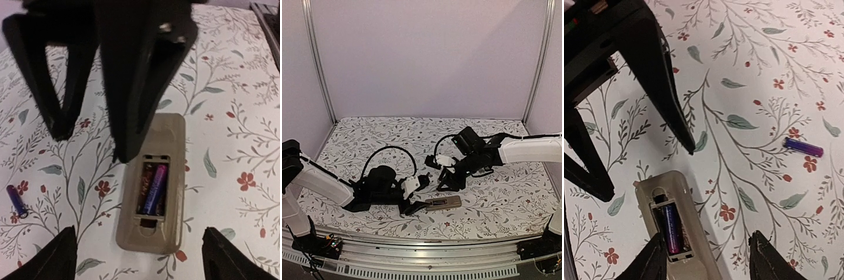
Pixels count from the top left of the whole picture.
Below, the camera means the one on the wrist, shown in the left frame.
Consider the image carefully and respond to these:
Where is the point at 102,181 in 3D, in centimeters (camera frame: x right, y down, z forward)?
(-3.5, 3.9, 18.5)

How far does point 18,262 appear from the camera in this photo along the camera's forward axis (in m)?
0.143

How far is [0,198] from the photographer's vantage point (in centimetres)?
18.8

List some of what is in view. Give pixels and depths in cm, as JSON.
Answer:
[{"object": "remote control", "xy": [172, 136], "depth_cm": 17.6}, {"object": "seated battery", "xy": [154, 188], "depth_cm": 15.3}, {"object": "loose battery", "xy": [17, 201], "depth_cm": 17.4}, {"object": "table", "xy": [235, 104], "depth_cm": 21.4}]

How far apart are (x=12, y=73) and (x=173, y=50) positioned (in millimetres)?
415

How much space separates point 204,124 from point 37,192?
190mm

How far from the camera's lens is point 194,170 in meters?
0.177

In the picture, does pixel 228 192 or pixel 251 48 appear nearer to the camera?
pixel 228 192

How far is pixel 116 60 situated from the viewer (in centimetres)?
6.6

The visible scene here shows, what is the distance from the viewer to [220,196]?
0.158 m

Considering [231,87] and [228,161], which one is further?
[231,87]

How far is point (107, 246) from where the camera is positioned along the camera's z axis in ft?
0.487

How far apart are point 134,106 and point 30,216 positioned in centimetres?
16.6

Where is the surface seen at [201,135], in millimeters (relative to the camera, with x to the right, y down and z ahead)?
(62, -4, 197)

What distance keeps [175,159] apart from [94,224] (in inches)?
3.50

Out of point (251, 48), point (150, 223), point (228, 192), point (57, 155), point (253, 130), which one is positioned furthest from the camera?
point (251, 48)

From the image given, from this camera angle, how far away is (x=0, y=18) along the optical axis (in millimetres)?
458

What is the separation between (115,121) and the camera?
8.6 centimetres
